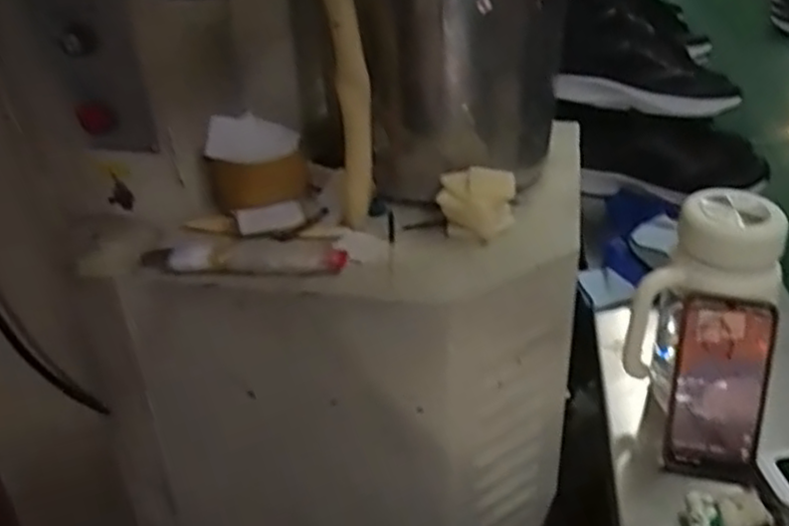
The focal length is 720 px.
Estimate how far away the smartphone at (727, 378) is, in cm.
62.2
